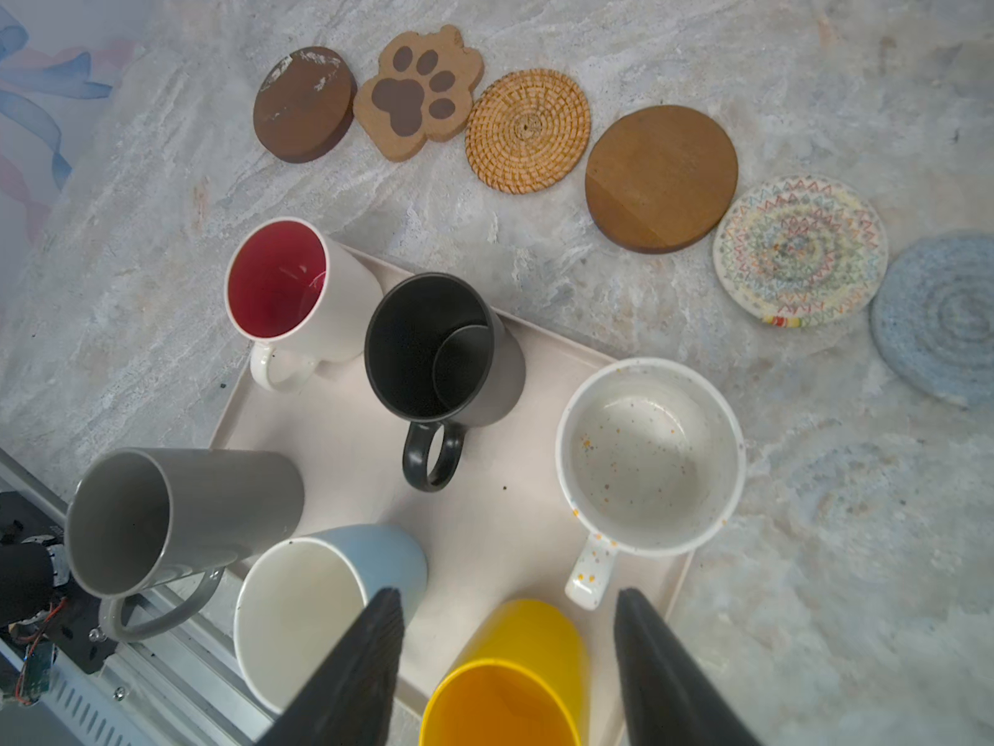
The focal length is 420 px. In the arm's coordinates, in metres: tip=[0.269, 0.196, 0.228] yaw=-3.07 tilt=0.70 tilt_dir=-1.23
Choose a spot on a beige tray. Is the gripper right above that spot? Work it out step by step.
Beige tray: at (504, 516)
Spot straight below the gripper: (568, 510)
Gap right in the image ≈ -0.046 m
Gap up in the image ≈ -0.005 m
Image right, in the arm's axes = (cos(yaw), sin(yaw)) = (cos(-3.07), sin(-3.07)) = (-0.997, -0.072)
Image up, in the arm's axes = (-sin(yaw), cos(yaw)) = (0.072, -0.997)
Move = gap right × image right + gap up × image up = -0.046 × (-0.997, -0.072) + (-0.005) × (0.072, -0.997) = (0.046, 0.008) m
Target = tip + move = (0.269, 0.196) + (0.046, 0.008) = (0.315, 0.204) m
Length of the move = √(0.046² + 0.008²) = 0.047 m
Lined up (within 0.02 m)? 0.047 ≥ 0.02, so no
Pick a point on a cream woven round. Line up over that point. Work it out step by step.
Cream woven round: at (798, 249)
Spot straight below the gripper: (568, 510)
Gap right in the image ≈ 0.165 m
Gap up in the image ≈ 0.166 m
Image right, in the arm's axes = (cos(yaw), sin(yaw)) = (cos(-3.07), sin(-3.07)) = (-0.997, -0.072)
Image up, in the arm's axes = (-sin(yaw), cos(yaw)) = (0.072, -0.997)
Move = gap right × image right + gap up × image up = 0.165 × (-0.997, -0.072) + 0.166 × (0.072, -0.997) = (-0.153, -0.177) m
Target = tip + move = (0.269, 0.196) + (-0.153, -0.177) = (0.116, 0.019) m
Length of the move = √((-0.153)² + (-0.177)²) = 0.234 m
Lined up already (within 0.02 m)? 0.234 ≥ 0.02, so no
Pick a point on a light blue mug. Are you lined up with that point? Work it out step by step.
Light blue mug: at (324, 614)
Spot straight below the gripper: (568, 510)
Gap right in the image ≈ -0.158 m
Gap up in the image ≈ -0.059 m
Image right, in the arm's axes = (cos(yaw), sin(yaw)) = (cos(-3.07), sin(-3.07)) = (-0.997, -0.072)
Image up, in the arm's axes = (-sin(yaw), cos(yaw)) = (0.072, -0.997)
Move = gap right × image right + gap up × image up = -0.158 × (-0.997, -0.072) + (-0.059) × (0.072, -0.997) = (0.153, 0.070) m
Target = tip + move = (0.269, 0.196) + (0.153, 0.070) = (0.422, 0.266) m
Length of the move = √(0.153² + 0.070²) = 0.168 m
Lined up (within 0.02 m)? 0.168 ≥ 0.02, so no
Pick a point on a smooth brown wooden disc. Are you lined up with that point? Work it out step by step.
Smooth brown wooden disc: at (660, 178)
Spot straight below the gripper: (568, 510)
Gap right in the image ≈ 0.077 m
Gap up in the image ≈ 0.227 m
Image right, in the arm's axes = (cos(yaw), sin(yaw)) = (cos(-3.07), sin(-3.07)) = (-0.997, -0.072)
Image up, in the arm's axes = (-sin(yaw), cos(yaw)) = (0.072, -0.997)
Move = gap right × image right + gap up × image up = 0.077 × (-0.997, -0.072) + 0.227 × (0.072, -0.997) = (-0.060, -0.232) m
Target = tip + move = (0.269, 0.196) + (-0.060, -0.232) = (0.209, -0.036) m
Length of the move = √((-0.060)² + (-0.232)²) = 0.240 m
Lined up (within 0.02 m)? 0.240 ≥ 0.02, so no
